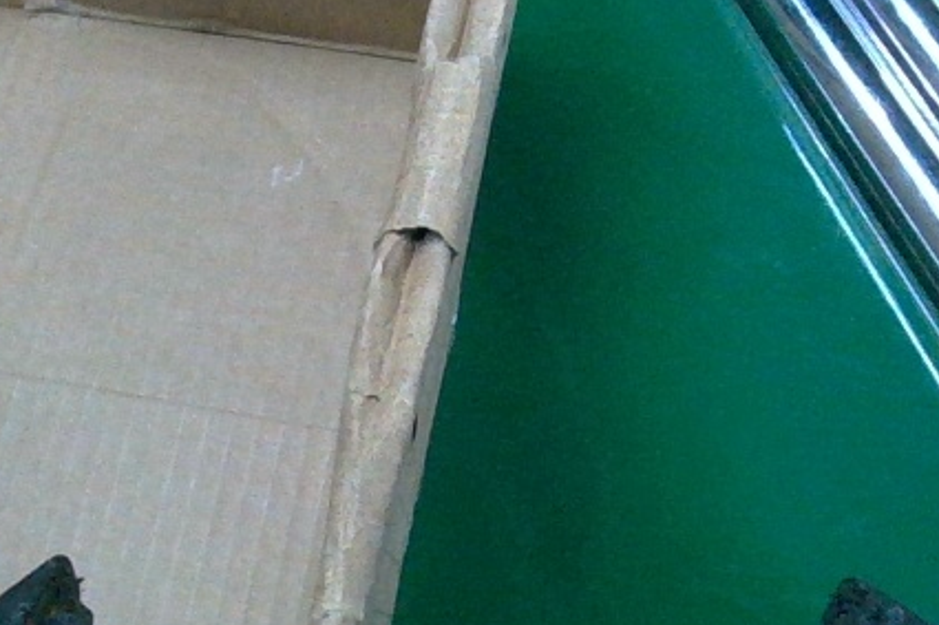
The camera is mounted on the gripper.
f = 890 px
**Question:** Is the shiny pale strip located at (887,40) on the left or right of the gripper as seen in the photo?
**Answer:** I'm going with right.

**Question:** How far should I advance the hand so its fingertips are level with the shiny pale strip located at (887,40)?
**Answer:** The shiny pale strip located at (887,40) is 302 millimeters ahead.

